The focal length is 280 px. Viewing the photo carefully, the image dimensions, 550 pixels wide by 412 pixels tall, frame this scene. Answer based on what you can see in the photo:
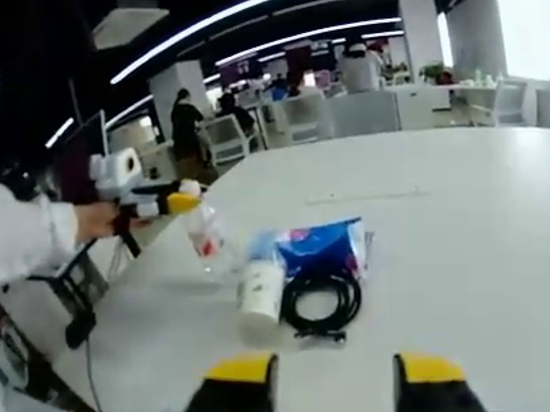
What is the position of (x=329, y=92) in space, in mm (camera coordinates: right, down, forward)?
(608, -1407, 3154)

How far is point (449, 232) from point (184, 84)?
652.6 cm

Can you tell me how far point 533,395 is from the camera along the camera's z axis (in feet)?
0.413

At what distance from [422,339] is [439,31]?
6.172 meters

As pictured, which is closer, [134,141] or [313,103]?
[313,103]

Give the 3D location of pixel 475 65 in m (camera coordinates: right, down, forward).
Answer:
(3.539, -2.826, 3.733)

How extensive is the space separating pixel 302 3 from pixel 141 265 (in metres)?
5.489

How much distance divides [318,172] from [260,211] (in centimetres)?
23.9

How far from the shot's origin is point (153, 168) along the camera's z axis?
444.2 cm

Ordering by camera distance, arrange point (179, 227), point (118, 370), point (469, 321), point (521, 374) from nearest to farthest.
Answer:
1. point (521, 374)
2. point (469, 321)
3. point (118, 370)
4. point (179, 227)

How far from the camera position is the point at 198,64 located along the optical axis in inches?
234.15

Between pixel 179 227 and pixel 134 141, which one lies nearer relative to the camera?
pixel 179 227

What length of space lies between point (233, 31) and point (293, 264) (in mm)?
6115

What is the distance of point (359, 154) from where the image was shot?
2.907ft

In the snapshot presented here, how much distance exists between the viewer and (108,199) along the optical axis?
0.390m

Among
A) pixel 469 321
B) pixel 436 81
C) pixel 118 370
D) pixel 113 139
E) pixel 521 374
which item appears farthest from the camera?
pixel 113 139

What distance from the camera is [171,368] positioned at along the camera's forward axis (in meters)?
0.324

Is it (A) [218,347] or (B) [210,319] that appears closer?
(A) [218,347]

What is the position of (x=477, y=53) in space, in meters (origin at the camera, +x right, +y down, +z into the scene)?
(3.469, -2.985, 3.517)

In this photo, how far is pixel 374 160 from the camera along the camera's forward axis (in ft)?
2.599

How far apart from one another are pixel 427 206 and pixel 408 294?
0.800ft

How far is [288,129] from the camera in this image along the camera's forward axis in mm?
2782

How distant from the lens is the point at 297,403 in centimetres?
23.5
